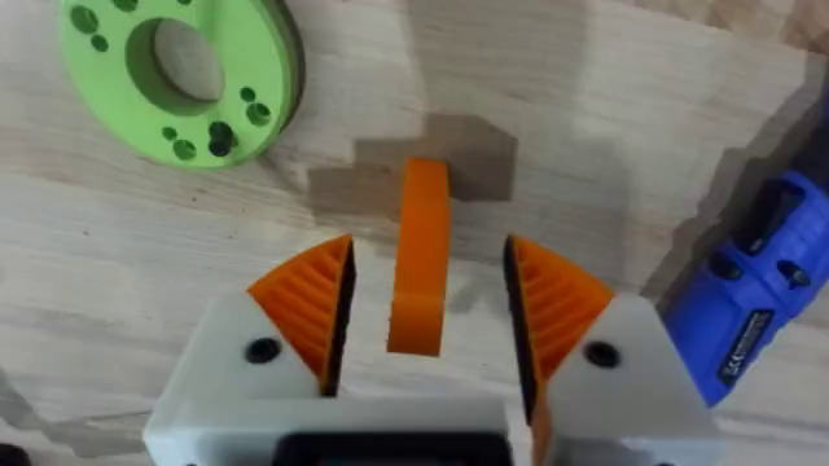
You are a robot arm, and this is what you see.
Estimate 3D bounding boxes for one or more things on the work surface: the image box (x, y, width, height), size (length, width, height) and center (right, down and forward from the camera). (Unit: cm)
- orange plastic block: [387, 159, 64, 197]; [4.0, 1.9, 8.7]; [0.3, 0.2, 19.7] cm

